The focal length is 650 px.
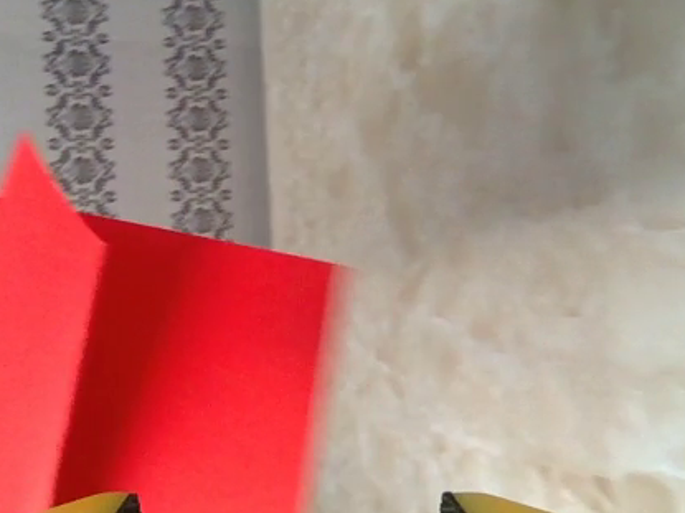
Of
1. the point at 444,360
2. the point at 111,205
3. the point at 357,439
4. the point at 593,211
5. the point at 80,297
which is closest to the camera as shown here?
the point at 80,297

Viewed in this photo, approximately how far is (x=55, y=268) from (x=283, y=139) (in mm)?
560

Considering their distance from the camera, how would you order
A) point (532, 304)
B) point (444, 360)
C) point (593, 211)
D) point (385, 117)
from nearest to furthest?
point (593, 211) → point (532, 304) → point (444, 360) → point (385, 117)

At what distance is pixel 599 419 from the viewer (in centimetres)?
26.3

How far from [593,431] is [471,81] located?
0.18m

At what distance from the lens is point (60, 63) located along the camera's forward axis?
27.39 inches

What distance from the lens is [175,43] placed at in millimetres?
742

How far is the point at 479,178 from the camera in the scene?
0.34 meters

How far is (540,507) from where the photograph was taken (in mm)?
299

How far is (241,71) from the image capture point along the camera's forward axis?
0.77m

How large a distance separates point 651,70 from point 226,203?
57.6 cm

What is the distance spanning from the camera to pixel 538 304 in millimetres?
295

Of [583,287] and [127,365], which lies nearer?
[127,365]

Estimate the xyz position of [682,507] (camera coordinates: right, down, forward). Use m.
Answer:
(0.116, 0.086, 0.227)

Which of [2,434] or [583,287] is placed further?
[583,287]

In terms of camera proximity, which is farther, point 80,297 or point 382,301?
point 382,301

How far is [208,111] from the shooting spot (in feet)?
2.47

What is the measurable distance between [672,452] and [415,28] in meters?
0.27

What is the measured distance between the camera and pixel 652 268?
0.24 m

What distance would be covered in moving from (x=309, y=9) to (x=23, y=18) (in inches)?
13.31

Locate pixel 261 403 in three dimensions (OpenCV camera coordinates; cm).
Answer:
(-1.7, 3.0, 13.1)

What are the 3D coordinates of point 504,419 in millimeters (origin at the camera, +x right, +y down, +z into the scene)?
(79, 80, 324)

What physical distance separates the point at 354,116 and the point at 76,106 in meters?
0.38
